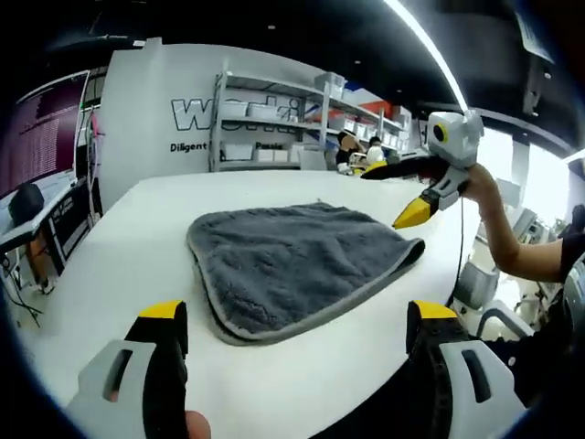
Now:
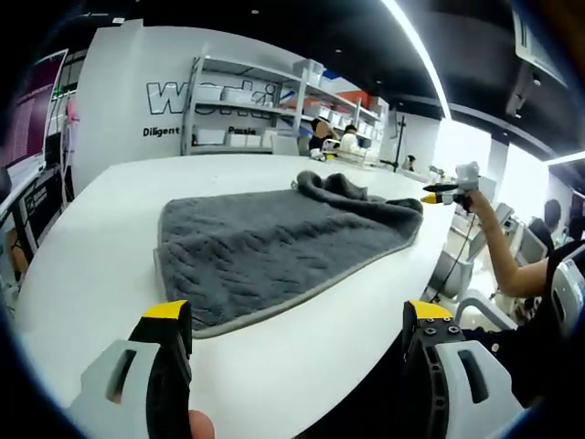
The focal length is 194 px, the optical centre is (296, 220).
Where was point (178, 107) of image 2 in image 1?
[204, 123]
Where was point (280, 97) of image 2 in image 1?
[304, 111]
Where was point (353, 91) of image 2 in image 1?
[375, 102]
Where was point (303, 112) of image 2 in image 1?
[329, 126]
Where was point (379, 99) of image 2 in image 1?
[402, 108]
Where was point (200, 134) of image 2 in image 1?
[228, 150]
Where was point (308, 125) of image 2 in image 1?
[334, 139]
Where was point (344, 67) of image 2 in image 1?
[364, 78]
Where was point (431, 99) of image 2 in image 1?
[452, 104]
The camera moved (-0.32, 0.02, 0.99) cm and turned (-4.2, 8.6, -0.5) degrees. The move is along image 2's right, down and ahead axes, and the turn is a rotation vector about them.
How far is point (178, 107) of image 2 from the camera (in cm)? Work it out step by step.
Match in image 1: (204, 123)
Lens distortion: too large to triangulate
Estimated depth ≈ 190.5 cm
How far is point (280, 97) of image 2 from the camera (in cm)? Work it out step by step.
Match in image 1: (304, 111)
Lens distortion: too large to triangulate
Estimated depth ≈ 283.4 cm
